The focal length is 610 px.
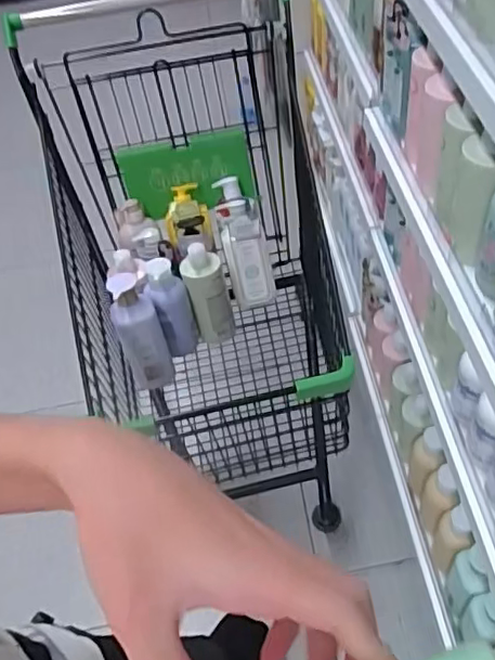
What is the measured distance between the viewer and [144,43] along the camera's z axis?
111.0 cm

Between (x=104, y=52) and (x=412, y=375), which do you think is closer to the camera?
(x=104, y=52)

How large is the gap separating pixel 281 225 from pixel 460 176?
589mm

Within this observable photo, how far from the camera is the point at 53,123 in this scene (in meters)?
1.190

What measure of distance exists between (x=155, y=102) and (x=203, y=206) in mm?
212

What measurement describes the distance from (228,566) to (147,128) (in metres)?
1.092

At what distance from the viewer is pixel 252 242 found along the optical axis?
125.0 cm

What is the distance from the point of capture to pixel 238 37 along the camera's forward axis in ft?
3.744

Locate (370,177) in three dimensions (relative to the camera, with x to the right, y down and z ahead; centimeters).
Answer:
(28.7, -35.2, 138.8)

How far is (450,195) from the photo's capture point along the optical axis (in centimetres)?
84.1

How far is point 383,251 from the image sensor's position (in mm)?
1363

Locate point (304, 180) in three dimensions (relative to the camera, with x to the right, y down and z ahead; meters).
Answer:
(0.131, -0.333, 1.356)

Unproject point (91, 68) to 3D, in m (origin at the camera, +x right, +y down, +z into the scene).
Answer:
(-0.274, -0.467, 1.131)

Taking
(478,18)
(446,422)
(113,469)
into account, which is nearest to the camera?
(113,469)

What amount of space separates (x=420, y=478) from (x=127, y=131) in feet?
2.911

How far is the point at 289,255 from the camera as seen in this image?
135.9cm

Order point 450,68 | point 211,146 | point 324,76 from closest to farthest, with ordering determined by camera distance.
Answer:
1. point 450,68
2. point 211,146
3. point 324,76

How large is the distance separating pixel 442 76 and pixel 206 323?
2.202 feet

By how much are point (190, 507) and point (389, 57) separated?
3.033ft

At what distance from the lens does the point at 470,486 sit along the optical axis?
3.268 ft

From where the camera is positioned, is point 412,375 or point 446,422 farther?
point 412,375

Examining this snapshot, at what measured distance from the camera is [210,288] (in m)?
1.273
